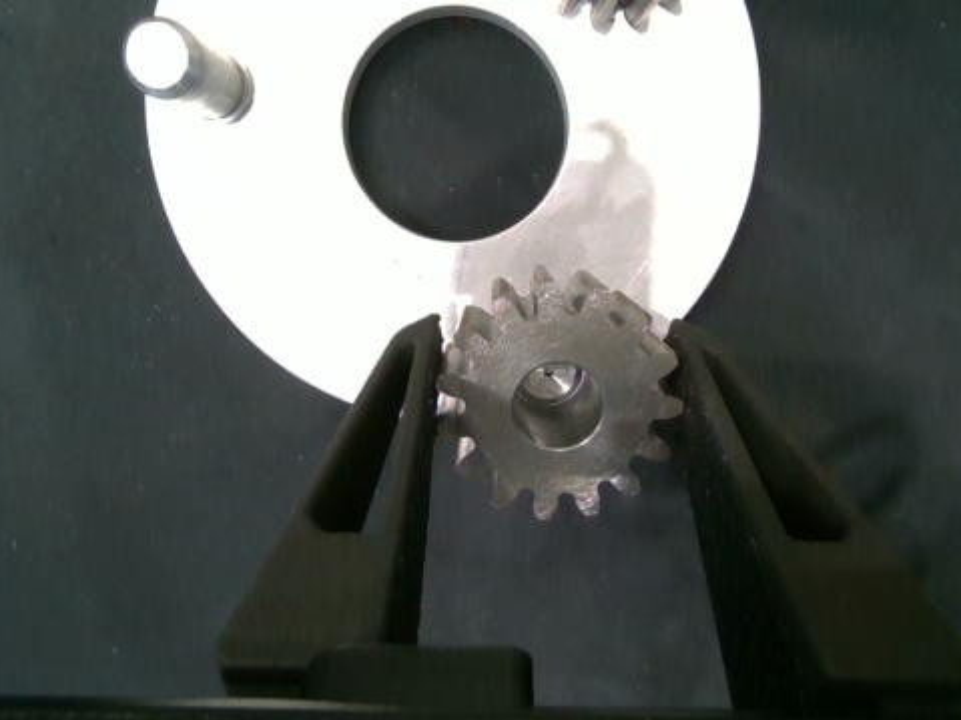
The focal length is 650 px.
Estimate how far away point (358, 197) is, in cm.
14.8
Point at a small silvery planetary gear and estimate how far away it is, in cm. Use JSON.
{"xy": [552, 440], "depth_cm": 11.2}
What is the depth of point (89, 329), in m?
0.159
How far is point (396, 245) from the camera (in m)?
0.150
